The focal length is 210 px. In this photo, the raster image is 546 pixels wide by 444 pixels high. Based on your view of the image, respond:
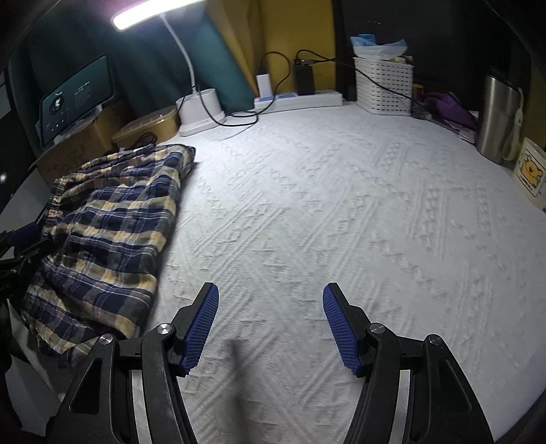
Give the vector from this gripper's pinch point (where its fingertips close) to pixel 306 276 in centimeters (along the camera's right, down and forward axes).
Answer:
(2.3, -0.6, 1.4)

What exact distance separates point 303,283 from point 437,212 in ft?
0.490

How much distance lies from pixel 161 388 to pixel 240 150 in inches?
11.39

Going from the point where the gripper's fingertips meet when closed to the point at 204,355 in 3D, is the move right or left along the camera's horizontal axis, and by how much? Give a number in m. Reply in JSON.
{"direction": "left", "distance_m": 0.045}

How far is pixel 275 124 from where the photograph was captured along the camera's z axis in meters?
0.332

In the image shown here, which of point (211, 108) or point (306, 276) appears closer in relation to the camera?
point (306, 276)

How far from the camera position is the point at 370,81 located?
28.2cm

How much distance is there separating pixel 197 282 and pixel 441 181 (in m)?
0.276

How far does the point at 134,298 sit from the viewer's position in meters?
0.128

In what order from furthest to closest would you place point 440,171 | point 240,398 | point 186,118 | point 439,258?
1. point 186,118
2. point 440,171
3. point 439,258
4. point 240,398

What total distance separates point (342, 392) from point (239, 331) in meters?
0.076

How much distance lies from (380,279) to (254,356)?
3.86 inches

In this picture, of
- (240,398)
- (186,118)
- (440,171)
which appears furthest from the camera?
(186,118)

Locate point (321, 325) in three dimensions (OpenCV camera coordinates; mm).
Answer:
(31, 57, 119)

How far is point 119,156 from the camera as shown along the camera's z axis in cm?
23.3

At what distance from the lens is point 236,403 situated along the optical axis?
0.093 m

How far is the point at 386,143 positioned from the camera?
9.65 inches

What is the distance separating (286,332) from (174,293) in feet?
0.299

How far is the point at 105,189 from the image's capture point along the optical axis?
0.207m

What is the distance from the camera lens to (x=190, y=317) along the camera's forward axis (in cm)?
8.1

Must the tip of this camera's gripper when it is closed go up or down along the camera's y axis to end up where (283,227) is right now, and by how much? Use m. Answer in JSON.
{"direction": "up", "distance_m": 0.041}

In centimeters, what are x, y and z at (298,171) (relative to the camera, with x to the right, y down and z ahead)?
(2.9, -6.8, 22.5)

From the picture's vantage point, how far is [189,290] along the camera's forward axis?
0.148 metres

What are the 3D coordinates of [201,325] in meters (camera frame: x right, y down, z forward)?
(-0.032, 0.042, 0.086)

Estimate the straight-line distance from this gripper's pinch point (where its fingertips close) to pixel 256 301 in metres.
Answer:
0.017

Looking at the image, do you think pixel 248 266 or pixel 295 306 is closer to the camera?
pixel 295 306

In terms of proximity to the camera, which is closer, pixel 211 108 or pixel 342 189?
pixel 342 189
